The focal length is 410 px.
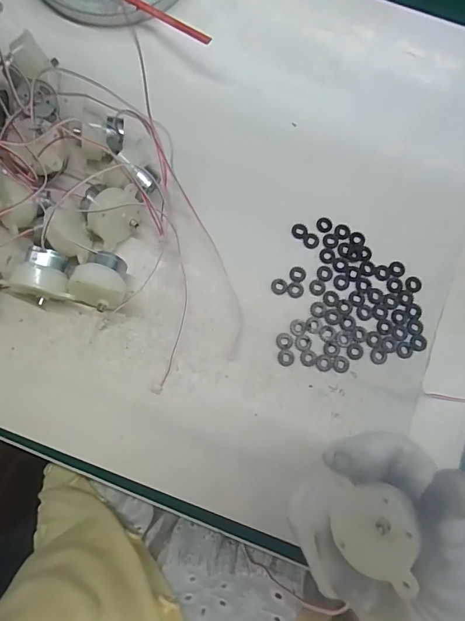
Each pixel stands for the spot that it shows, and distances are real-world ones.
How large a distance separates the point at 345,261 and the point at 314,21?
186 millimetres

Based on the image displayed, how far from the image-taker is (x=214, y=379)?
0.254 m

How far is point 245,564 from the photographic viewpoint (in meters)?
0.270

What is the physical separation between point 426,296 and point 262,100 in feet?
0.585

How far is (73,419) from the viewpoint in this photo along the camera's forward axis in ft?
0.806

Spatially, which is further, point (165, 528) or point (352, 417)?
point (165, 528)

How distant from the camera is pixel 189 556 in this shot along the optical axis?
266 millimetres

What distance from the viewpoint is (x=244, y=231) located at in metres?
0.273

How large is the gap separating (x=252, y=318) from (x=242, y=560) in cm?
16.4

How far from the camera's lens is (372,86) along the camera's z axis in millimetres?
292

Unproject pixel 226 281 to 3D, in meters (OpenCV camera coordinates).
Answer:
(-0.004, -0.019, 0.266)

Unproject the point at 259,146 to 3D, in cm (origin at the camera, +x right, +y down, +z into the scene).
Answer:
(1.9, -11.5, 28.4)

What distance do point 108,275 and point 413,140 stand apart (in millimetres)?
228

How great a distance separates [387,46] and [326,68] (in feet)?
0.166

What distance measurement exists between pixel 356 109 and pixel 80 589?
0.347 m

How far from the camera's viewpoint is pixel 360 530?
157 millimetres

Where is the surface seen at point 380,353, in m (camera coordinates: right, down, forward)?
(0.094, 0.027, 0.259)

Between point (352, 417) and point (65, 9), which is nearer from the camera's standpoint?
point (352, 417)

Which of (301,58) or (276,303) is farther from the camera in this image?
(301,58)

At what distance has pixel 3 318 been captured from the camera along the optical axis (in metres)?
0.258

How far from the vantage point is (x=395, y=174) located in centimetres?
28.2
